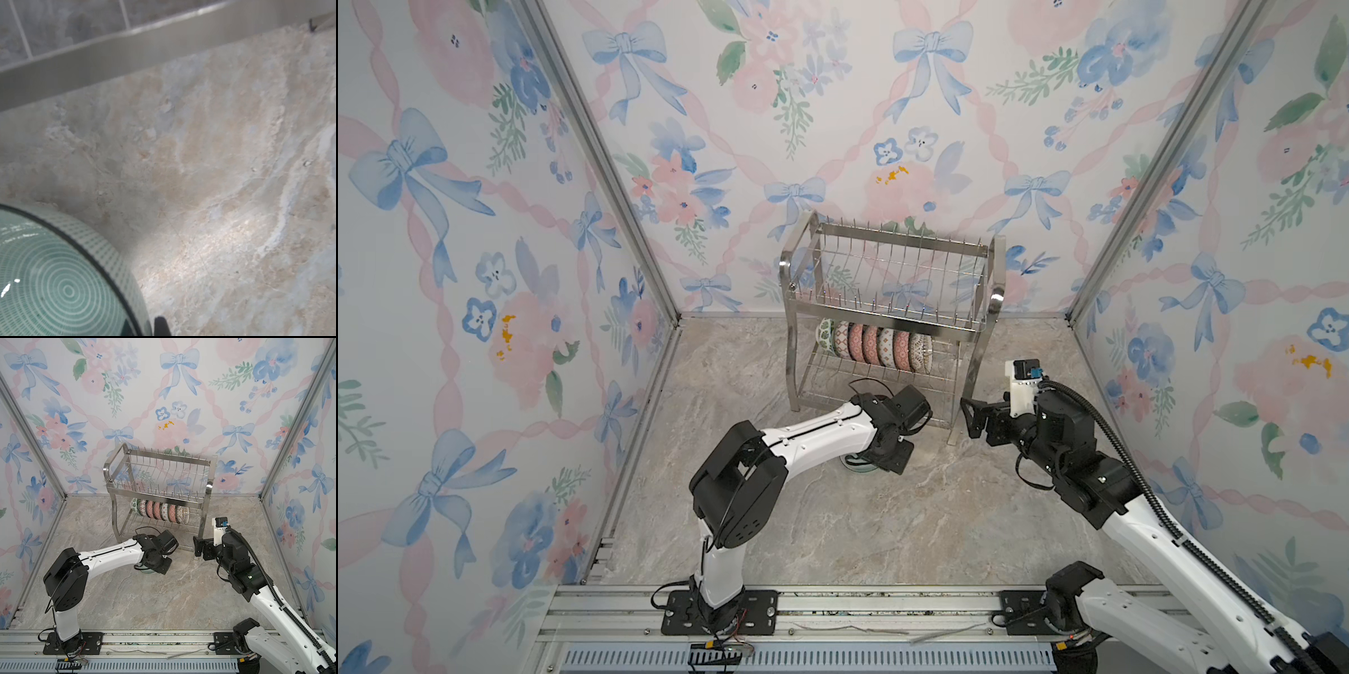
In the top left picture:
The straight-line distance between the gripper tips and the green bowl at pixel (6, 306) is 8.9 centimeters.
